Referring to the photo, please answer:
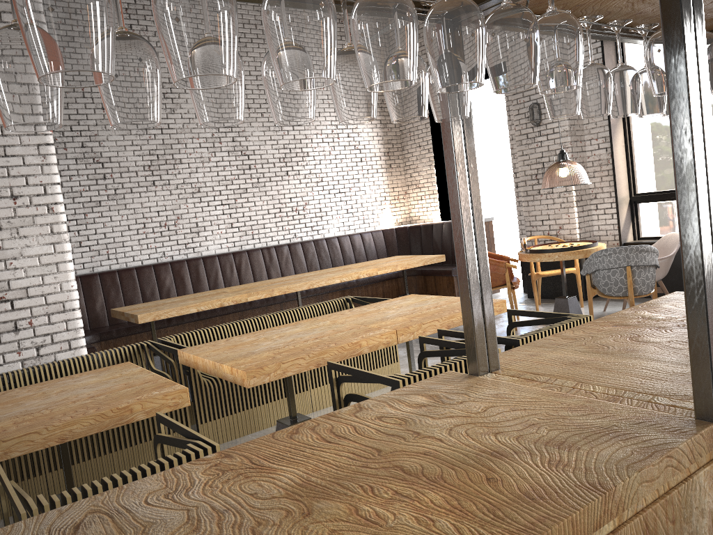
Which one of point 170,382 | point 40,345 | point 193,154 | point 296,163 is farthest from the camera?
point 296,163

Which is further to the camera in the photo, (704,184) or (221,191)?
(221,191)

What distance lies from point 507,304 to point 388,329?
16.0 ft

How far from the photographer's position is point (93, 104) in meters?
7.85

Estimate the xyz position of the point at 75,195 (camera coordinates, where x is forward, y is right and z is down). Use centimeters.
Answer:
(771, -351, -74)

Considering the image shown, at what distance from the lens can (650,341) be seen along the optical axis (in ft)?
5.63

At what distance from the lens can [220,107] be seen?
3.38ft

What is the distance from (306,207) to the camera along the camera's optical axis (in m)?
9.67

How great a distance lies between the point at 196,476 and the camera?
3.83 ft

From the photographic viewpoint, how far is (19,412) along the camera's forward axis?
2.89 m

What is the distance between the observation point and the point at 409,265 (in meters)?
8.00

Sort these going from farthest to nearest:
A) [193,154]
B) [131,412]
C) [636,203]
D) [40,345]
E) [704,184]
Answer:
[193,154]
[636,203]
[40,345]
[131,412]
[704,184]

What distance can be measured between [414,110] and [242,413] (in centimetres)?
356

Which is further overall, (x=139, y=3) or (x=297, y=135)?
(x=297, y=135)

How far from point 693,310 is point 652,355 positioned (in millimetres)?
505

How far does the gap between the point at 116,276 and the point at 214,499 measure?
7006mm

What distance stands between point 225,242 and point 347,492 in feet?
26.5

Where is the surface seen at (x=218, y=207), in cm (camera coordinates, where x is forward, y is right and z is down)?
(882, -196, -68)

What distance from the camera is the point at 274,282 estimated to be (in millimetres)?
7474

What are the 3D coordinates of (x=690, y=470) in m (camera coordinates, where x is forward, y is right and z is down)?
(1.06, 0.58, 0.37)

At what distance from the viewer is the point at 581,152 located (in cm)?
791

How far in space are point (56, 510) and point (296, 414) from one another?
2.83m

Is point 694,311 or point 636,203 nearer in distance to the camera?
point 694,311
